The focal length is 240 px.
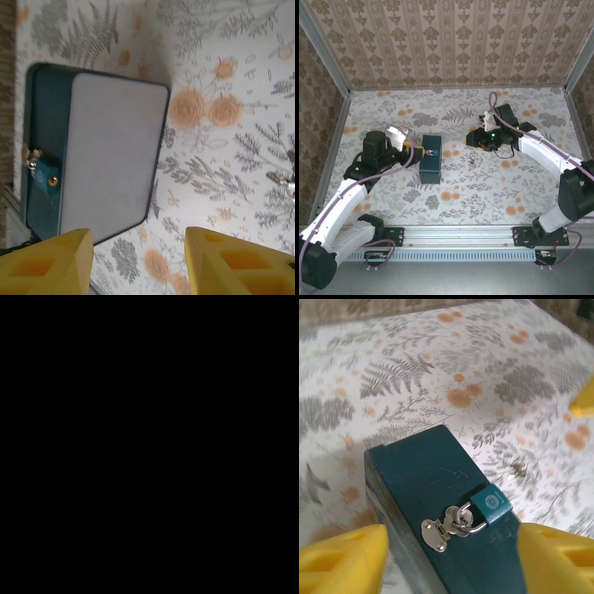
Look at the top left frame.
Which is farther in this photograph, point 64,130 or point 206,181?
point 206,181

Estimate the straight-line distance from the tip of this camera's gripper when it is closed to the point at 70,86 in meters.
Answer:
0.123

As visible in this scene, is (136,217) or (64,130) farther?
(136,217)

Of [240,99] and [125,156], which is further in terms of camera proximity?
[125,156]

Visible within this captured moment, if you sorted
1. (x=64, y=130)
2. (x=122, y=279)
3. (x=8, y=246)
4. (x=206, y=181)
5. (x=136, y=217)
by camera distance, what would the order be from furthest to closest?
(x=8, y=246) > (x=122, y=279) > (x=136, y=217) > (x=206, y=181) > (x=64, y=130)

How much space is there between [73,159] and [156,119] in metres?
0.107

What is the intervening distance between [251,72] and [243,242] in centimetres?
17.0

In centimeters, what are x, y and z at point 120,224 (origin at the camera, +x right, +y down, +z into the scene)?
(-3.0, 8.5, 26.7)

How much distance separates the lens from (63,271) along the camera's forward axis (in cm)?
6.0

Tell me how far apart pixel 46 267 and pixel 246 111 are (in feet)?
0.640

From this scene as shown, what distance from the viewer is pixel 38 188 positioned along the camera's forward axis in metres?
0.218

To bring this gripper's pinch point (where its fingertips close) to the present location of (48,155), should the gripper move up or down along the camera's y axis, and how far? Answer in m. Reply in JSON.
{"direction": "up", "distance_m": 0.028}

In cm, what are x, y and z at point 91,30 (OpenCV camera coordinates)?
(-8.4, -17.5, 35.4)

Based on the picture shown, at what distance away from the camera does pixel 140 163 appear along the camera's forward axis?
10.32 inches

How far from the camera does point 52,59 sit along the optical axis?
1.445 feet

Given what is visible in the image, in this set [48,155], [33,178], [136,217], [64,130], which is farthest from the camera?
[136,217]

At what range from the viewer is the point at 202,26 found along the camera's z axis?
234 millimetres

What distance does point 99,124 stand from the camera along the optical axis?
20.0cm

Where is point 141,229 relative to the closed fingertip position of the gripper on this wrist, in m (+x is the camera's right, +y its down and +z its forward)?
(-0.004, 0.071, 0.218)

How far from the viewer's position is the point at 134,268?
0.327 meters

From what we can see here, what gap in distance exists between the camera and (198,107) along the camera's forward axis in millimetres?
243

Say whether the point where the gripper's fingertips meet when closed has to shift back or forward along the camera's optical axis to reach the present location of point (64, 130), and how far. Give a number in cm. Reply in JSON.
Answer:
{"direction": "forward", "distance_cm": 8.7}

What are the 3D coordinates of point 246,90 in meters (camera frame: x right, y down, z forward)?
(0.085, -0.049, 0.211)

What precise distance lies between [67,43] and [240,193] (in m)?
0.359

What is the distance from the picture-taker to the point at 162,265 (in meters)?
0.291

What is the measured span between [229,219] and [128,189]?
0.343 feet
